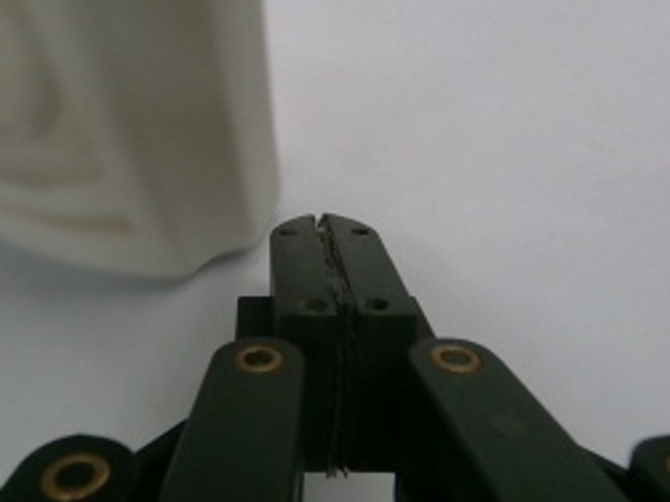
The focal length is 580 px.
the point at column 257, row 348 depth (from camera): 7.0 cm.
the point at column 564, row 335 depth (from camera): 12.8 cm.
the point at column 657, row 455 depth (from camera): 6.1 cm.
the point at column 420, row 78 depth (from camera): 15.4 cm.
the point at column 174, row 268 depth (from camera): 11.3 cm.
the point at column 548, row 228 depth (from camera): 13.9 cm.
